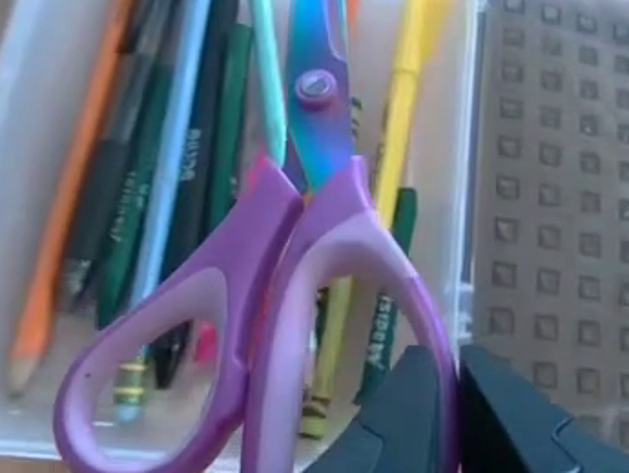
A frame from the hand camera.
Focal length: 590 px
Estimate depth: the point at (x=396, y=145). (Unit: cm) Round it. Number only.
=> 21
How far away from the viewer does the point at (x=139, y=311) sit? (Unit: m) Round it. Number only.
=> 0.12
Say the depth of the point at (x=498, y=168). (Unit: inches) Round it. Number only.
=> 9
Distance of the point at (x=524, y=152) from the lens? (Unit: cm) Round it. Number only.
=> 23
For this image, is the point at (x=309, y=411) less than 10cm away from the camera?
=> no
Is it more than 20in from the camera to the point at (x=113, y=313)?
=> no
